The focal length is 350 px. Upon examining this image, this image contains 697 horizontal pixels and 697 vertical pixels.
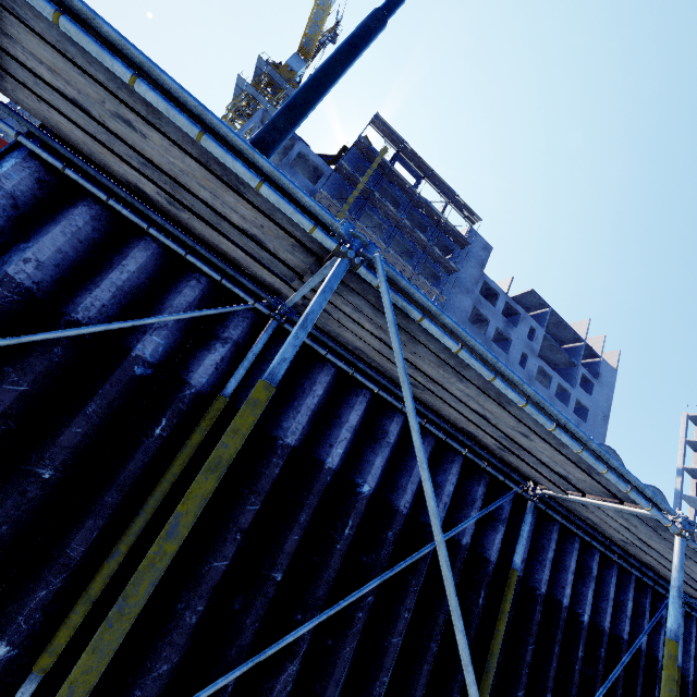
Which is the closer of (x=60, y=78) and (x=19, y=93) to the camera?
(x=60, y=78)

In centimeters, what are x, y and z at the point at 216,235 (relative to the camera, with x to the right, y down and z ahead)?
(-107, -91, 281)

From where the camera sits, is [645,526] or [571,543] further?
[571,543]

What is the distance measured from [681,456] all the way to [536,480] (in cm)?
6245

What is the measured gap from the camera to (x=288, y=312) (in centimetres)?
329

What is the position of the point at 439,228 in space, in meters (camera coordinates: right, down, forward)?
(10.04, -13.28, 38.47)

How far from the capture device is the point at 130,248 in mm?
3006

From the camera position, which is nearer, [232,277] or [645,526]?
[232,277]

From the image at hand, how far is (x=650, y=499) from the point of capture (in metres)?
3.26

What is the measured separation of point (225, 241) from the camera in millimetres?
2809

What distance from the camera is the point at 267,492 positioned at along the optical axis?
3166 mm

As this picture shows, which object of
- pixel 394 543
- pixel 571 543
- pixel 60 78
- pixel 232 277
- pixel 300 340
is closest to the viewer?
pixel 300 340

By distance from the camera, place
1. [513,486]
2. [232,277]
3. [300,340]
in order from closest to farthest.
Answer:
[300,340]
[232,277]
[513,486]

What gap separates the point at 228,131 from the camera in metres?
1.80

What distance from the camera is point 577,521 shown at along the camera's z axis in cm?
484

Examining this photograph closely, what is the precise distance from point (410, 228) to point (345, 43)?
30954 millimetres

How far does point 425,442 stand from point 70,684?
3393mm

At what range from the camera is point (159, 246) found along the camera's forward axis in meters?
3.10

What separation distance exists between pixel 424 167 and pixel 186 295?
4060cm

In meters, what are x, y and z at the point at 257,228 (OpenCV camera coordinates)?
(-0.66, -0.87, 2.53)

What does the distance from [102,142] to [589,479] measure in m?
5.18

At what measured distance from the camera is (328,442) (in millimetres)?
3561

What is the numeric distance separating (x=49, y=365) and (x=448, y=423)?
13.2 ft
